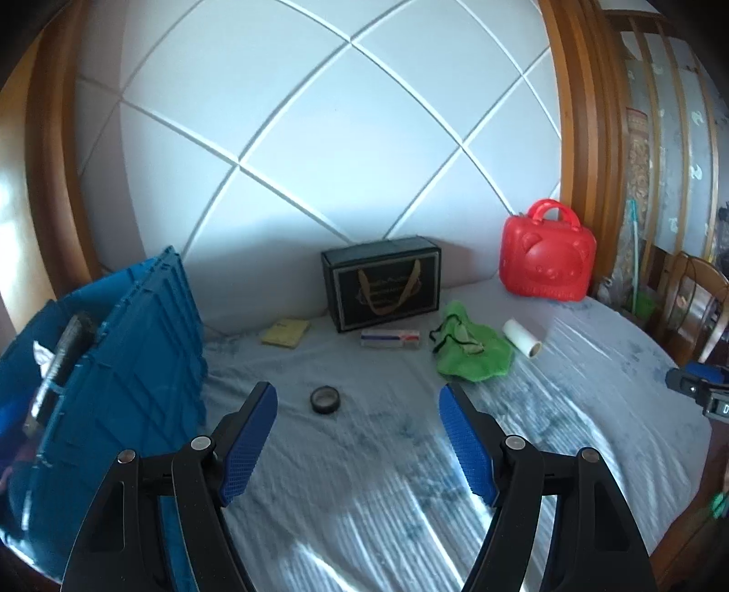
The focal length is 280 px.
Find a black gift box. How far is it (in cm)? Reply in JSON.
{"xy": [382, 288], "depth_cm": 65.5}
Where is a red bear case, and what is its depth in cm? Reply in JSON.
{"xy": [547, 264], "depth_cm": 65.2}
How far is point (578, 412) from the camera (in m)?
0.391
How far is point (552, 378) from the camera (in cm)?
47.8
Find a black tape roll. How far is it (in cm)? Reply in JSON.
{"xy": [325, 400], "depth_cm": 49.3}
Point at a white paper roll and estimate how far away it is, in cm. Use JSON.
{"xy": [522, 337], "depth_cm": 55.5}
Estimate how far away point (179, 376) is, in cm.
33.6
